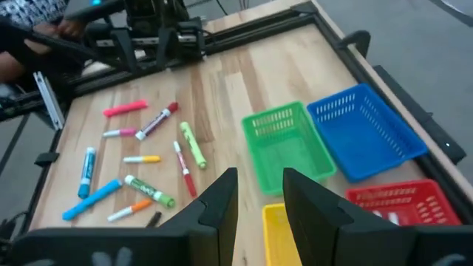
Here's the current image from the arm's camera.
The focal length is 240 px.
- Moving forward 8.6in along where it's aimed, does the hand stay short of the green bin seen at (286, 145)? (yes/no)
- yes
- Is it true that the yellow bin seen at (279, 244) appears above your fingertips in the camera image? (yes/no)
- no
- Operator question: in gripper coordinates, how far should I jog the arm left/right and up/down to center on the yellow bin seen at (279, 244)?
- right 5.2cm, then down 22.3cm
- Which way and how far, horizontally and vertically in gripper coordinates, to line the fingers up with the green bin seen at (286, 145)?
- right 8.1cm, then down 12.0cm
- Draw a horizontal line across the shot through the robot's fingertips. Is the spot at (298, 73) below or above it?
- above
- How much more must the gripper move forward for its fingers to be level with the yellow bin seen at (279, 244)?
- 18.0cm
